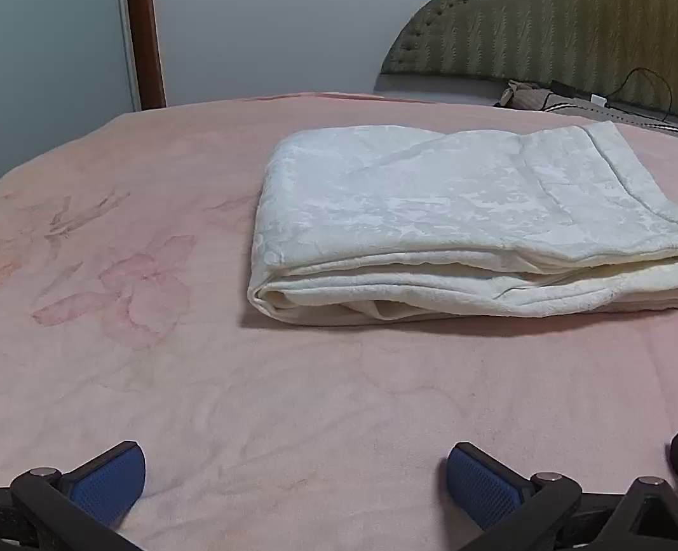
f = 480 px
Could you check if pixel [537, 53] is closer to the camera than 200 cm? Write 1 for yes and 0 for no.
1
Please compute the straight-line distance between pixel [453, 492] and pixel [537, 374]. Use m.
0.077 m
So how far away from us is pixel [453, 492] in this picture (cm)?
13.4 cm
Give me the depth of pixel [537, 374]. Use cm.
18.8 cm
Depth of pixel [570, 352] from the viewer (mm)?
200 mm
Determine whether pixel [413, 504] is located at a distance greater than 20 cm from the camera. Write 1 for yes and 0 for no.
0
